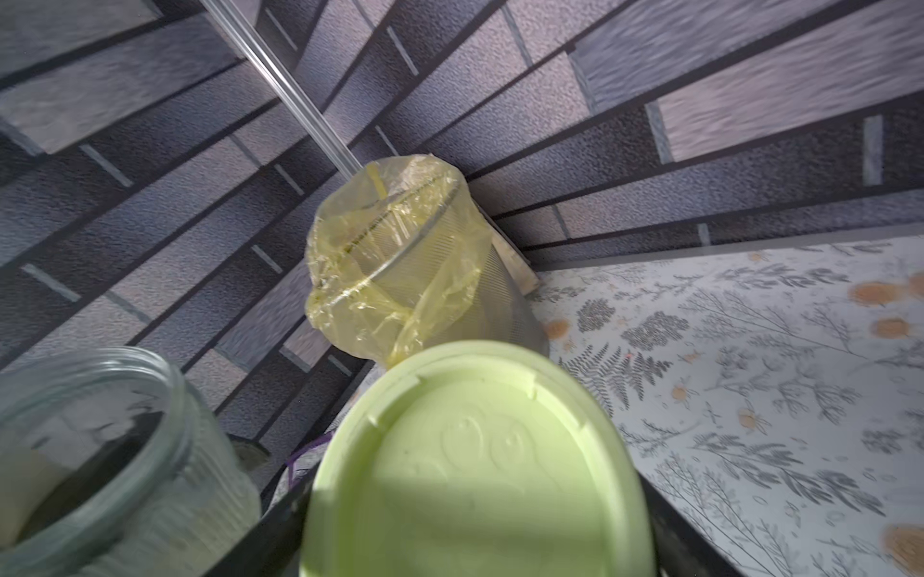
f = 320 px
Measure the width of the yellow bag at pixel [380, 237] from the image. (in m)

Probably around 0.215 meters.

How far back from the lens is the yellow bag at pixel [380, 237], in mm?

Around 506 millimeters.

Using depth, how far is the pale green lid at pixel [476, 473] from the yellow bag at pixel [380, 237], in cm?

The distance is about 46.3 centimeters.

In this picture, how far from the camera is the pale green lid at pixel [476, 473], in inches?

It's 3.2 inches away.

